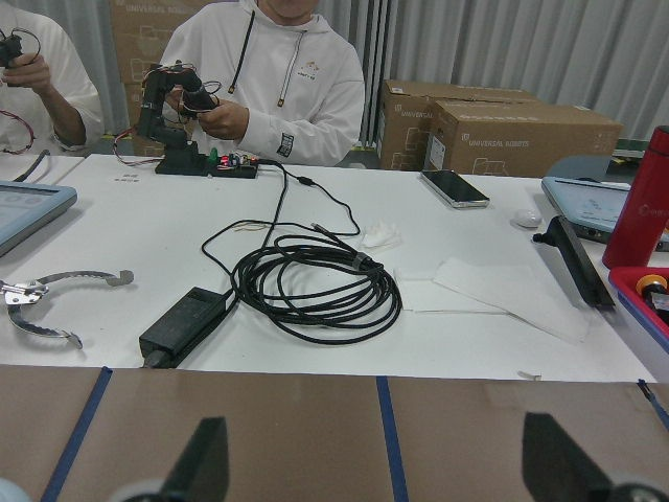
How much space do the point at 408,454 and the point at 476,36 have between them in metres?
3.199

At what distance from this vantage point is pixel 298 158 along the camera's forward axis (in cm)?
123.7

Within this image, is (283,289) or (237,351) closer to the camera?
(237,351)

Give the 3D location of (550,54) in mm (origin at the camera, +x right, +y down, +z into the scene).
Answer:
(1386, -1273, 3147)

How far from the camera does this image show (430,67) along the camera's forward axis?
314.1 cm

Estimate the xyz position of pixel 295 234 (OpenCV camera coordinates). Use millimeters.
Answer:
(-68, -27, 803)

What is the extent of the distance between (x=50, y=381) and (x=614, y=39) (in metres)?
3.688

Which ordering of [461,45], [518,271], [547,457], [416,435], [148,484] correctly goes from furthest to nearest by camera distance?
[461,45] > [518,271] > [416,435] > [148,484] > [547,457]

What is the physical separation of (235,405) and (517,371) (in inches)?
13.29

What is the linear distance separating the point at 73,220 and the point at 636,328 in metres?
0.852

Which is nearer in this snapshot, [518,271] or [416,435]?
[416,435]

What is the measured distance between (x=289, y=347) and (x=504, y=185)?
2.233 feet

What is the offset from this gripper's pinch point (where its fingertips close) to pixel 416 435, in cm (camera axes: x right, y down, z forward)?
(5.2, 9.0, 22.8)

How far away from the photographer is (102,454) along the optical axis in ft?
1.159

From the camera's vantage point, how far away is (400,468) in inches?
14.28

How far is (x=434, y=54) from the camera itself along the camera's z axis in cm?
310.6

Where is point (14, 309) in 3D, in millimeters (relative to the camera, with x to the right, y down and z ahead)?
(-382, 69, 573)

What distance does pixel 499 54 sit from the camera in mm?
3134

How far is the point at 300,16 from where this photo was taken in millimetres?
1260

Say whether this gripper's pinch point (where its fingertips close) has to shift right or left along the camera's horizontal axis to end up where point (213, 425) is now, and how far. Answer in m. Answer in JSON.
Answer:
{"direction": "left", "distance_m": 0.047}

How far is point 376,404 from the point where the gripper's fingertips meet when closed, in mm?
263

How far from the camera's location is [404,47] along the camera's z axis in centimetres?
307.2

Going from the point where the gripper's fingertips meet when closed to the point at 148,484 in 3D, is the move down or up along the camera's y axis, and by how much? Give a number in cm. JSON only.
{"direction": "down", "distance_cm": 10.4}

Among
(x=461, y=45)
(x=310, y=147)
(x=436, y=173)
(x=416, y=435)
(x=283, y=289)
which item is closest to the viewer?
(x=416, y=435)

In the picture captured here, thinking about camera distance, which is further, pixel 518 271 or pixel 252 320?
pixel 518 271

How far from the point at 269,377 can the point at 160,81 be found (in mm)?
745

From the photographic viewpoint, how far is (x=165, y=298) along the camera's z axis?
0.634m
